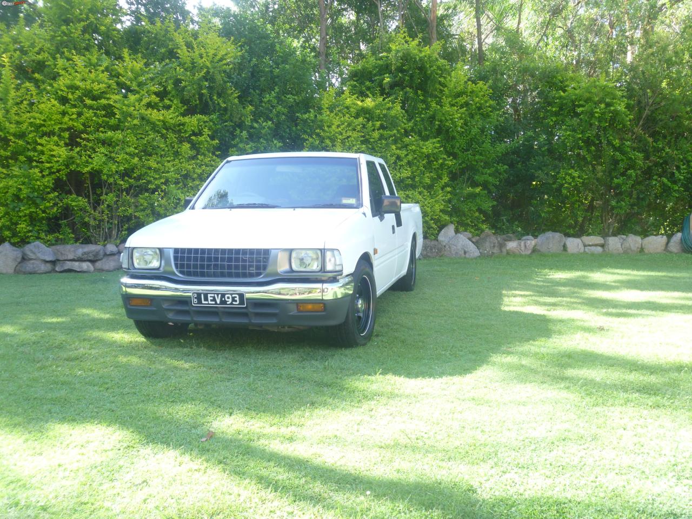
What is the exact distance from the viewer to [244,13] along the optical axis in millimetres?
12648

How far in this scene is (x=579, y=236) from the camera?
13258mm

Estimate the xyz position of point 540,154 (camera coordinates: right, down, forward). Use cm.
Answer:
(420, -225, 1262)

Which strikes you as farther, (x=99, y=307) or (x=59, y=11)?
(x=59, y=11)

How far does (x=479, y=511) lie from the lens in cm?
243

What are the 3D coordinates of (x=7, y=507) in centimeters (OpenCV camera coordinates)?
(-142, 105, 246)

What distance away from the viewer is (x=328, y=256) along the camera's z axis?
14.9 feet

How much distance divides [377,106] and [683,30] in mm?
6901

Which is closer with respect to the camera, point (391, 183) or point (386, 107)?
point (391, 183)

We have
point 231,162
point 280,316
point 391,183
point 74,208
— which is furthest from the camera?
point 74,208

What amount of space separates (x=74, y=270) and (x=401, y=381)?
25.2 feet

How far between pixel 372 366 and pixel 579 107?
988cm

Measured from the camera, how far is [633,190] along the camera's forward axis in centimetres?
1245

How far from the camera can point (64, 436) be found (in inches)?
125

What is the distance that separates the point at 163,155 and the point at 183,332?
5925 mm

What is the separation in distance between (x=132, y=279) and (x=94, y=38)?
8.05 m

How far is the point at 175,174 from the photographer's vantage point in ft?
34.4

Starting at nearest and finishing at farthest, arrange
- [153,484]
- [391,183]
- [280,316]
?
[153,484] → [280,316] → [391,183]

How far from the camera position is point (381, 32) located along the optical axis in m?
20.9

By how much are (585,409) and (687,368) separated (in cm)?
134

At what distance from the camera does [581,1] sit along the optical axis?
2320cm

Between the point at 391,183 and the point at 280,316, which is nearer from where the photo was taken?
the point at 280,316

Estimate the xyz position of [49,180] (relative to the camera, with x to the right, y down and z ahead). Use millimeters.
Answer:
(-4919, -1314, 9719)
